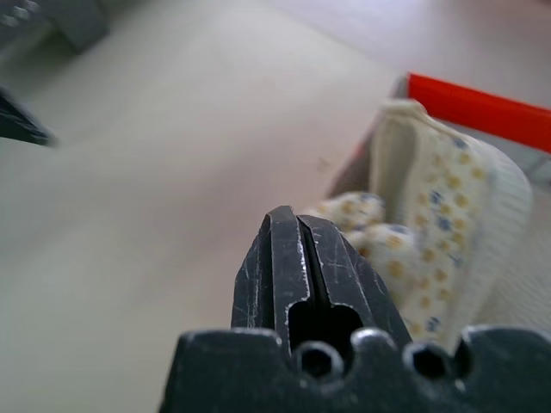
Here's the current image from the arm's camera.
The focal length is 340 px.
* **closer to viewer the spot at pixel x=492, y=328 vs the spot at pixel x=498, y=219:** The spot at pixel x=492, y=328.
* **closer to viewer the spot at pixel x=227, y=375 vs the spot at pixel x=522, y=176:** The spot at pixel x=227, y=375.
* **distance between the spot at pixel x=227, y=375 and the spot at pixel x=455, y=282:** 0.114 m.
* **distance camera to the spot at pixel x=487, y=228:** 0.134 m.
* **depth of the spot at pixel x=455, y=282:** 0.133 m.
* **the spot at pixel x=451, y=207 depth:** 0.135 m.
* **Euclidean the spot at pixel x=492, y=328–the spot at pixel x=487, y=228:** 0.093 m.
